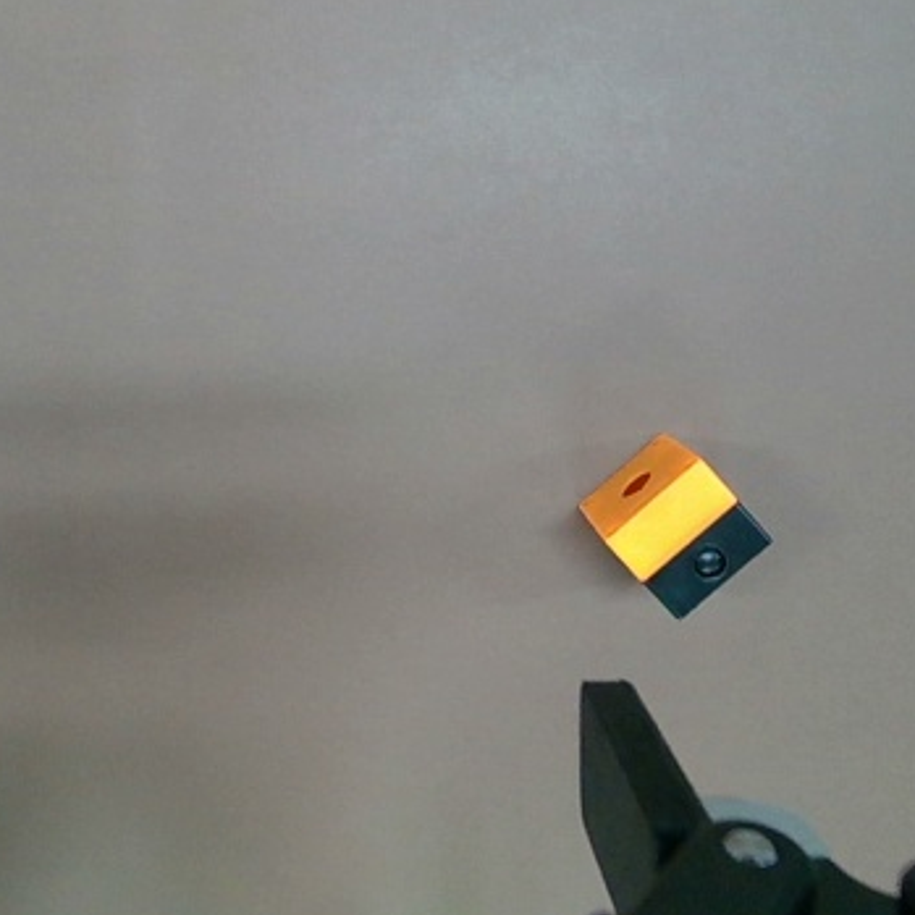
Question: In the approach direction, what's the distance between the fingertips and the orange cube at [659, 502] in cm?
Answer: 39

Question: Is the orange cube at [659, 502] positioned to the left or right of the gripper in this frame?
Answer: right

